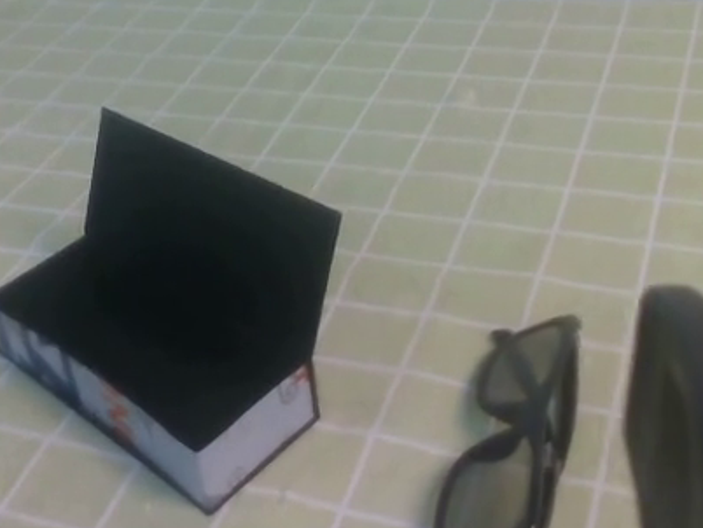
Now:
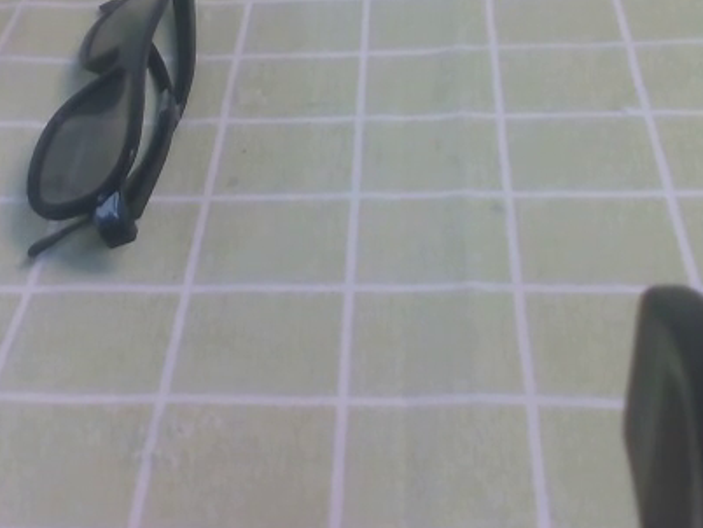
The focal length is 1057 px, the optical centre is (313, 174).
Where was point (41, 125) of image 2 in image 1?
[440, 454]
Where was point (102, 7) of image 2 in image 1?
[494, 334]
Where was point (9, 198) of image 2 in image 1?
[412, 525]
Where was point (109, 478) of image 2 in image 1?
out of view
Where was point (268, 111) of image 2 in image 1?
hidden
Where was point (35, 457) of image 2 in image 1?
out of view
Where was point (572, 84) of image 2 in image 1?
out of view
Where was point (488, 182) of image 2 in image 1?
out of view
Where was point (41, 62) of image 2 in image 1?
[440, 380]
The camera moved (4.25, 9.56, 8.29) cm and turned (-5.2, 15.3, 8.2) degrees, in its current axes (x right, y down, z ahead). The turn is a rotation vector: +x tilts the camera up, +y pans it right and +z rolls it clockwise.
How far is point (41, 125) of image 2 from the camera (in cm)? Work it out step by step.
Match in image 1: (440, 454)
Lens distortion: small
Corrected for the turn = (440, 454) rotated by (5.2, -15.3, -8.2) degrees = (188, 353)
Parallax in y = 353 − 125 = 228 px
Pixels from centre = 353 − 174 = 179 px
Depth = (focal length × move down − pixels from centre × move ahead) ÷ parallax = (1057 × 9.56 − 179 × 8.29) ÷ 228 = (10104.92 − 1483.91) ÷ 228 = 8621.01 ÷ 228 = 37.8 cm
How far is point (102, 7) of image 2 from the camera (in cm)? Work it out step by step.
Match in image 1: (494, 334)
Lens distortion: small
Corrected for the turn = (494, 334) rotated by (5.2, -15.3, -8.2) degrees = (224, 229)
Parallax in y = 229 − 7 = 222 px
Pixels from centre = 229 − 174 = 55 px
Depth = (focal length × move down − pixels from centre × move ahead) ÷ parallax = (1057 × 9.56 − 55 × 8.29) ÷ 222 = (10104.92 − 455.95) ÷ 222 = 9648.97 ÷ 222 = 43.5 cm
